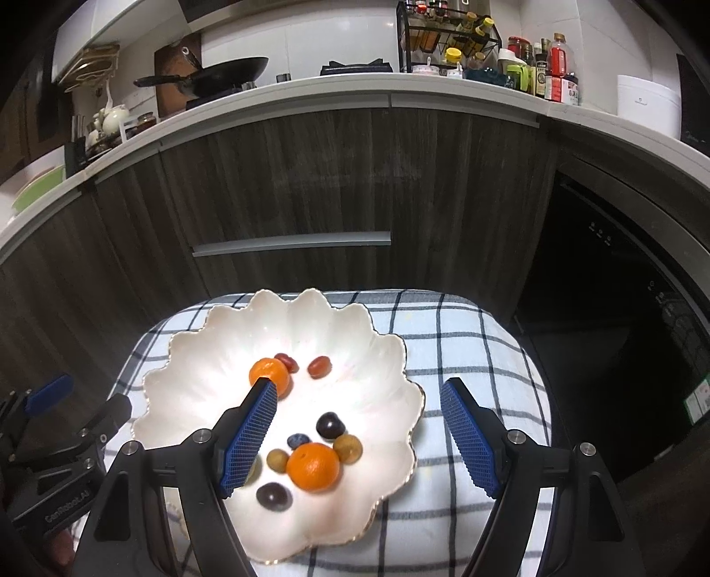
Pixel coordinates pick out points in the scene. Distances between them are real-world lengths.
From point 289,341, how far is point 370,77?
1.656ft

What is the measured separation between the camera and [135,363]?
31.4 cm

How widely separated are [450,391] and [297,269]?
2.260 ft

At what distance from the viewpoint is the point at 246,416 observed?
0.276ft

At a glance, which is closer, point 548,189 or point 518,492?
point 518,492

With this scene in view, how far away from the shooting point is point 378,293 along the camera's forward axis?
40.5 cm

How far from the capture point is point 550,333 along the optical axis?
57.2 centimetres

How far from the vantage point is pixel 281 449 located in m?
0.225

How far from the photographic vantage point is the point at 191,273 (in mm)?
760

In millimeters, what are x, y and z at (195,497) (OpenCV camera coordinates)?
(-41, 48, 47)

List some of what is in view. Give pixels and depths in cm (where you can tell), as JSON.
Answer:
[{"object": "blueberry", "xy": [298, 440], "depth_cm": 23.1}, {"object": "tan fruit", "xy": [278, 460], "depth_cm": 21.3}, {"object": "plum", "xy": [331, 426], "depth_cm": 23.5}, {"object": "cloth", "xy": [466, 355], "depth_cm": 31.1}, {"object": "dark fruit", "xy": [273, 496], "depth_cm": 18.4}, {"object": "wok", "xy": [222, 76]}]

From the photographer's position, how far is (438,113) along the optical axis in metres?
0.455

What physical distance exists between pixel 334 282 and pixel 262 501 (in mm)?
638

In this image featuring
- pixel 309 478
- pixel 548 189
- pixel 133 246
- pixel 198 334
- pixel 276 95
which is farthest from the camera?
pixel 133 246

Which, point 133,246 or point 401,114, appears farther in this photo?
point 133,246

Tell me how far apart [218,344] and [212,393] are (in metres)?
0.061

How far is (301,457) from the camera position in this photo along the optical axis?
0.200 m

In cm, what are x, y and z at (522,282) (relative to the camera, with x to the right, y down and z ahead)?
(49.1, -7.2, 70.8)
